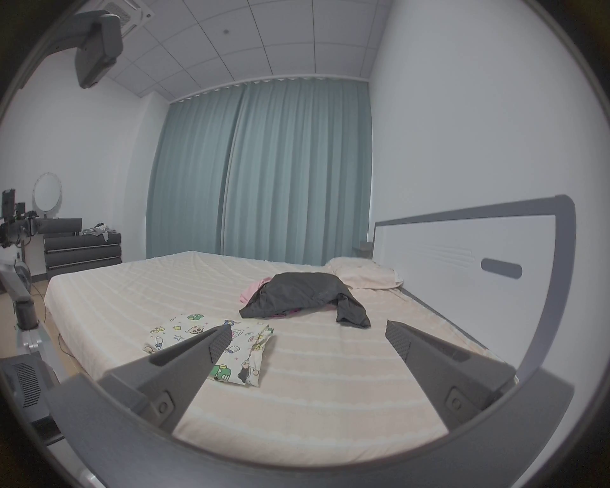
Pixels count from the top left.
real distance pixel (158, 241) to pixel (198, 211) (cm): 93
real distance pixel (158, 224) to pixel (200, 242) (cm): 92
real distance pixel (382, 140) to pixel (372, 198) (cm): 63
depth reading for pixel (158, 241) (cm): 200
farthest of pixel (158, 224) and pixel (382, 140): pixel (158, 224)
